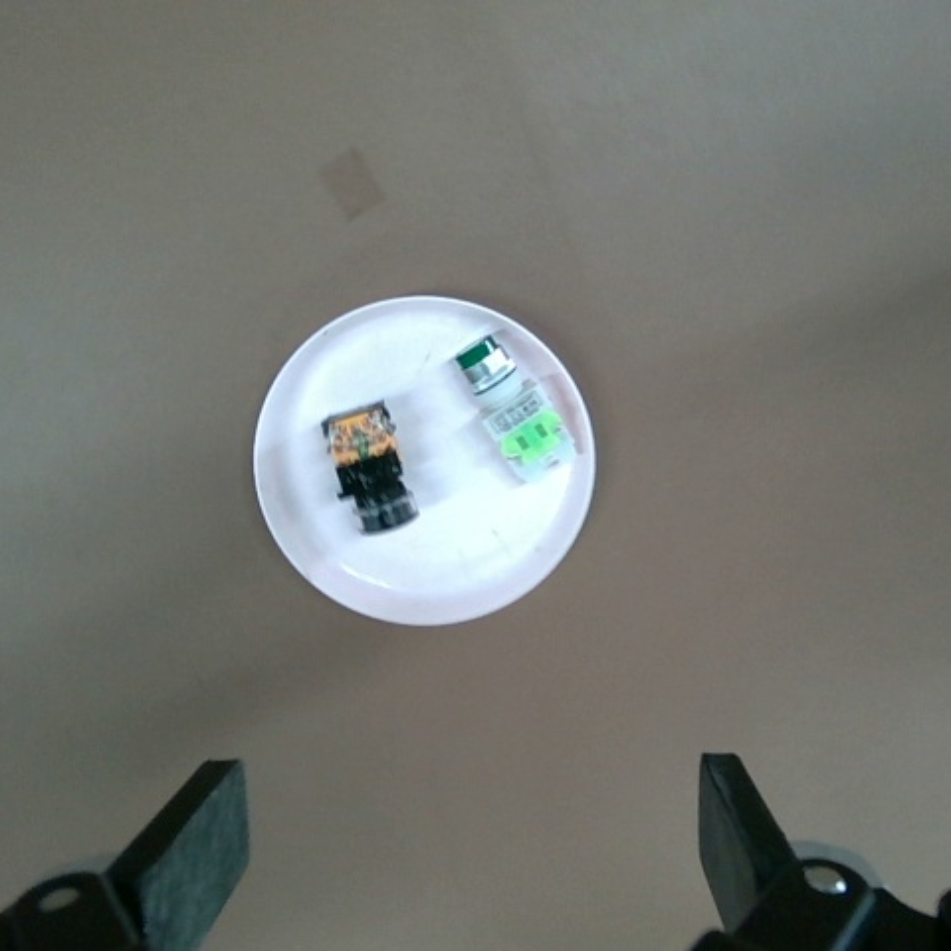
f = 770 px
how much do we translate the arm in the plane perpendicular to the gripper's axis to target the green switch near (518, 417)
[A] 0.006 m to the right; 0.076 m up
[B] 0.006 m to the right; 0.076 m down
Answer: [A] 0.006 m to the right; 0.076 m up
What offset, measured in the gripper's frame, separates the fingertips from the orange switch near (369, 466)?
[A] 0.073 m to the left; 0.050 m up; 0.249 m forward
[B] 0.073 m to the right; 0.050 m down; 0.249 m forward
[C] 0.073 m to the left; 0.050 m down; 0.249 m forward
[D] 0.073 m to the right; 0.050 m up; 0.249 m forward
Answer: [A] 0.073 m to the left; 0.050 m up; 0.249 m forward
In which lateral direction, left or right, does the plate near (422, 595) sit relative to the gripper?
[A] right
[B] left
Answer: [B] left
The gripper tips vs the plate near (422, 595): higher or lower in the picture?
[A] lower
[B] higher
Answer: [A] lower
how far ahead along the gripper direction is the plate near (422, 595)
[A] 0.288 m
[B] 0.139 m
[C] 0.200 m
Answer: [A] 0.288 m
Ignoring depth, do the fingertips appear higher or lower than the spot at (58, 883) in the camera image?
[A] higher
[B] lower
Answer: [A] higher
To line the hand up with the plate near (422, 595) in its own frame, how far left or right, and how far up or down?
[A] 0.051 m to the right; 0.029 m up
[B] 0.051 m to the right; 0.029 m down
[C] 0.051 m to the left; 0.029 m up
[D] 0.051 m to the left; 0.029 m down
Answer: [D] 0.051 m to the left; 0.029 m down
